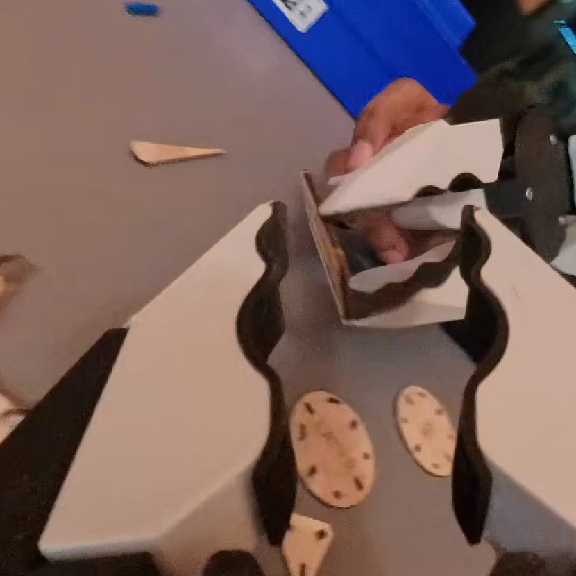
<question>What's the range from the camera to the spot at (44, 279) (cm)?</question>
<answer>About 21cm.</answer>
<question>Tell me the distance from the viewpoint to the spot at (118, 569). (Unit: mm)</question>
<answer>About 65mm.</answer>
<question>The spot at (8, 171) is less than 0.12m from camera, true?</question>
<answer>No.</answer>
